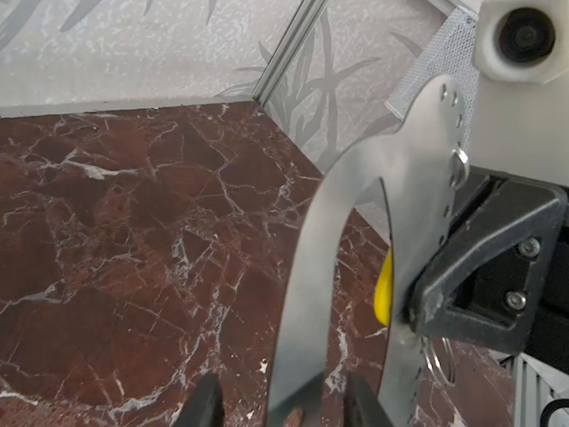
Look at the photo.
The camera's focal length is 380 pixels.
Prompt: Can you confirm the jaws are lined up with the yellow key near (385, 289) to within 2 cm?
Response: no

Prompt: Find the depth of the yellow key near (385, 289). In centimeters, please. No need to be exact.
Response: 12 cm

